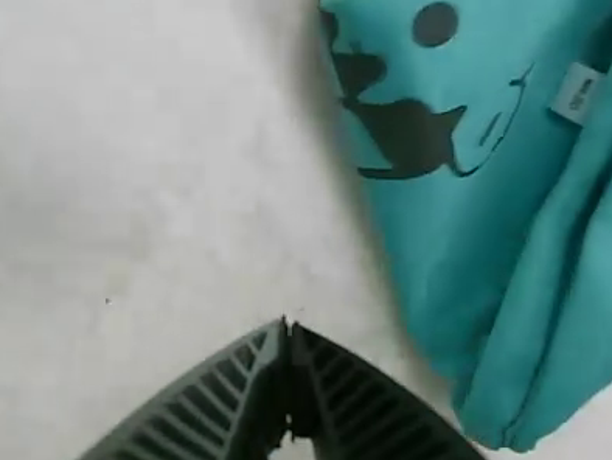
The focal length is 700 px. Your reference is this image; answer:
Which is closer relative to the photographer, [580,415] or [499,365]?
[499,365]

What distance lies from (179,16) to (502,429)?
14.4 centimetres

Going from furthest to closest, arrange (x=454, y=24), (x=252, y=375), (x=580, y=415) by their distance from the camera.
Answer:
(x=580, y=415), (x=454, y=24), (x=252, y=375)

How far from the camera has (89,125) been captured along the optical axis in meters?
0.200

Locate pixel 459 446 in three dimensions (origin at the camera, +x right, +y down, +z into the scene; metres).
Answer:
(0.021, 0.030, 0.097)

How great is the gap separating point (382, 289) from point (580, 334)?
0.057 metres

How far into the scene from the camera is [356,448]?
10.0 cm

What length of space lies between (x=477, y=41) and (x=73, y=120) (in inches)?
4.43

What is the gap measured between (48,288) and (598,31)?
0.567ft

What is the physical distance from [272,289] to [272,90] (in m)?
0.059

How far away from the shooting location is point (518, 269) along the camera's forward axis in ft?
0.611

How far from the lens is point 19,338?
0.733 ft

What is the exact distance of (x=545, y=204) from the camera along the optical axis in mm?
185

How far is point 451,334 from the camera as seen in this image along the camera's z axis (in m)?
0.200

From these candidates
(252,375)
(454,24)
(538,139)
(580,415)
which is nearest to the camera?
(252,375)

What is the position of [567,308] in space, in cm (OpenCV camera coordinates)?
(6.7, 2.0, 17.9)

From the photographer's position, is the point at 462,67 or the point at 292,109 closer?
the point at 462,67

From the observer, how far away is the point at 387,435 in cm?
10.1

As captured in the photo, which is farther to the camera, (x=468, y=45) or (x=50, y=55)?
(x=50, y=55)

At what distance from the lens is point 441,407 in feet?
0.726

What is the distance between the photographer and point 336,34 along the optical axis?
16.8 centimetres

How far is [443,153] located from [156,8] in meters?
0.086

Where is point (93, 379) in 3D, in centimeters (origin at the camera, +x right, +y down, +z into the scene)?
(-6.7, 4.7, 22.6)
